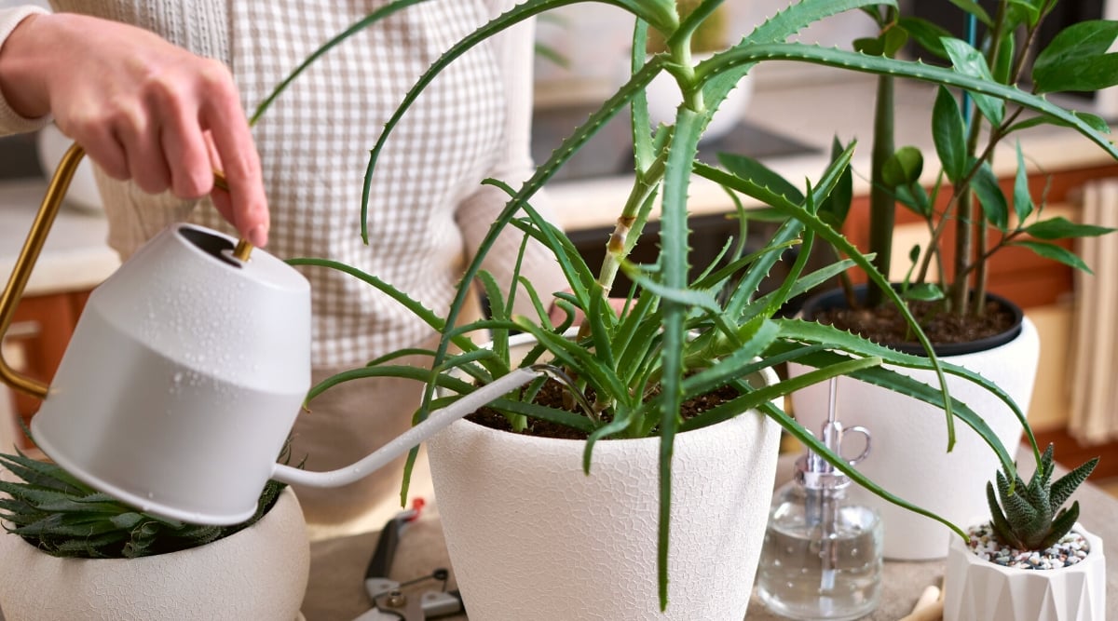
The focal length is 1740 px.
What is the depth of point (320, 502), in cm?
172.2
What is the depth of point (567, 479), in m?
1.03
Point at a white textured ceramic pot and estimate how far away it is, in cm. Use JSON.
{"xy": [926, 442], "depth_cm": 128.1}
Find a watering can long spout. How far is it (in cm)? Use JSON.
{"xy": [408, 436], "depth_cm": 103.3}
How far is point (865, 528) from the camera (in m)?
1.25
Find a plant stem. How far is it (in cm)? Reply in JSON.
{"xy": [879, 186], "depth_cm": 139.9}
